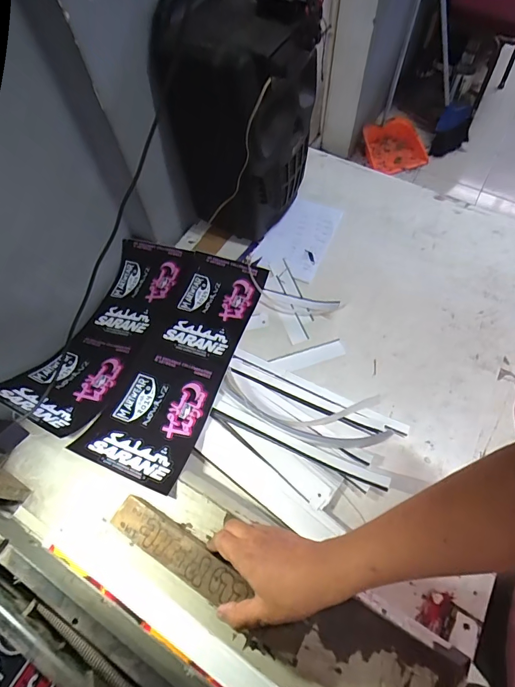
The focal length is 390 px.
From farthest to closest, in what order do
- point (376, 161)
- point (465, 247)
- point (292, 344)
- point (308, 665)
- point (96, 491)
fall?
point (376, 161) > point (465, 247) > point (292, 344) > point (96, 491) > point (308, 665)

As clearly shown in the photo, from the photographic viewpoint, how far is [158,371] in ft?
2.077

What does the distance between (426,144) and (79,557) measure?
2.344 metres

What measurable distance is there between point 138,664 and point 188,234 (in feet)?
2.192

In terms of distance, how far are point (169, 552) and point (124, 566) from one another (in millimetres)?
72

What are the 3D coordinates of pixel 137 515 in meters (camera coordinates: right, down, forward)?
(-0.145, 0.207, 0.481)

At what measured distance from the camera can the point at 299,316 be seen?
691 mm

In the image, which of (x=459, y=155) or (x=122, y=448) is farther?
(x=459, y=155)

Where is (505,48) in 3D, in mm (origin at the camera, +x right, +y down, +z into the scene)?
(1373, -1627, 2074)

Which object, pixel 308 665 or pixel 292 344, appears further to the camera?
pixel 292 344

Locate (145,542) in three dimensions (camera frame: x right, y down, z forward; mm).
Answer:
(-130, 232, 467)

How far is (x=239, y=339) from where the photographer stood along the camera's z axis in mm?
668

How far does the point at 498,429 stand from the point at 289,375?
331 millimetres

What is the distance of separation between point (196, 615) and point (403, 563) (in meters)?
0.254

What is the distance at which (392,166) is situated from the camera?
195.1 cm

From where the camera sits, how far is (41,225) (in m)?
0.646

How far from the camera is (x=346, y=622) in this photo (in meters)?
0.452

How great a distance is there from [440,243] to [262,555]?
65.2 centimetres

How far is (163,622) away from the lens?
0.455m

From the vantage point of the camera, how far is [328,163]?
860 mm

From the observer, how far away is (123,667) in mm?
340

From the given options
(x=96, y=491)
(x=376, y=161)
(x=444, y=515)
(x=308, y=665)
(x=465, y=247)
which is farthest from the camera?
(x=376, y=161)

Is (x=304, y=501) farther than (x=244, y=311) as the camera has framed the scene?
No
